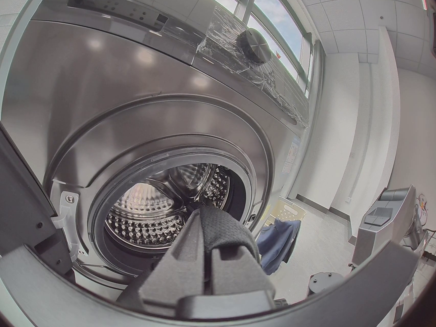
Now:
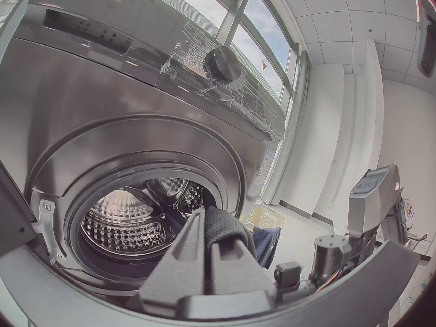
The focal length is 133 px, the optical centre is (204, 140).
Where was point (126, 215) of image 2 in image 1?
[147, 208]
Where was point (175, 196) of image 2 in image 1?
[195, 189]
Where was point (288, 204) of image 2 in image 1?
[305, 198]
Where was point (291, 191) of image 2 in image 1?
[308, 185]
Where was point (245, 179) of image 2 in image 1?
[273, 167]
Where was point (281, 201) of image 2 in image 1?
[298, 195]
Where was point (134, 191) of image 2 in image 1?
[156, 183]
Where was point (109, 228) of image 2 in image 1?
[130, 221]
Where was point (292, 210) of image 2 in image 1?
[309, 204]
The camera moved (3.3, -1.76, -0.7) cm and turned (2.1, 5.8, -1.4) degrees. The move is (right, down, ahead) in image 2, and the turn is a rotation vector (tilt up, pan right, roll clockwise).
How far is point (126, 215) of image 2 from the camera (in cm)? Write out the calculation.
In image 1: (147, 208)
Lens distortion: too large to triangulate
Estimated depth ≈ 44.7 cm
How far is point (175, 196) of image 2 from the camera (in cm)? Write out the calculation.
In image 1: (195, 189)
Lens distortion: small
Corrected for the turn = (195, 189) rotated by (-2.1, -5.8, 1.4) degrees = (180, 195)
Parallax in x = 180 - 175 = 5 px, too small to triangulate
Estimated depth ≈ 58.5 cm
